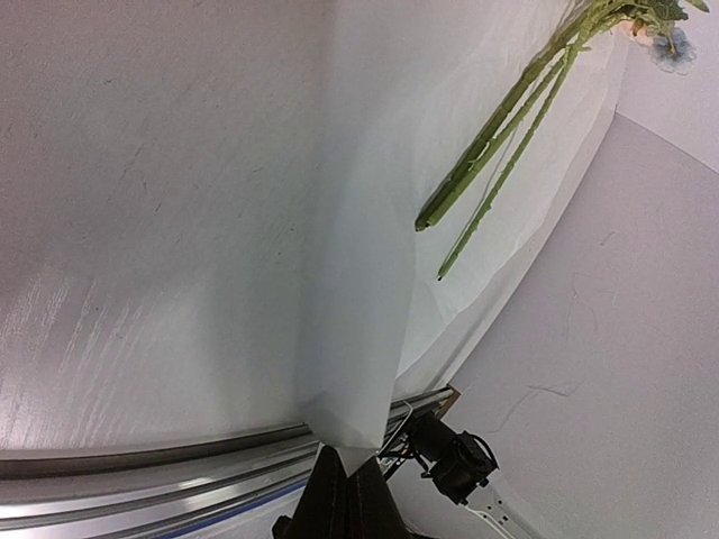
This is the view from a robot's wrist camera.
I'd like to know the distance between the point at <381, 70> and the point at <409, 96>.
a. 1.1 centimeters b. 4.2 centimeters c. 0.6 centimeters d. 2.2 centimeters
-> d. 2.2 centimeters
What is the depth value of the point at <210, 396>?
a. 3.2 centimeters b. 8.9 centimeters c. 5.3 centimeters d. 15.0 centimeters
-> d. 15.0 centimeters
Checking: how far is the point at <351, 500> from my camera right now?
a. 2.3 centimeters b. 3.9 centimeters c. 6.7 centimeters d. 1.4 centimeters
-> c. 6.7 centimeters
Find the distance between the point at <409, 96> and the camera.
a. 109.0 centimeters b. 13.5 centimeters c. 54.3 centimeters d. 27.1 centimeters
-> b. 13.5 centimeters
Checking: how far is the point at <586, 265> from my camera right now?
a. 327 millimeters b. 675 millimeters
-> b. 675 millimeters
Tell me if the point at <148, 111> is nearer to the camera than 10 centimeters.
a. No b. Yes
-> b. Yes
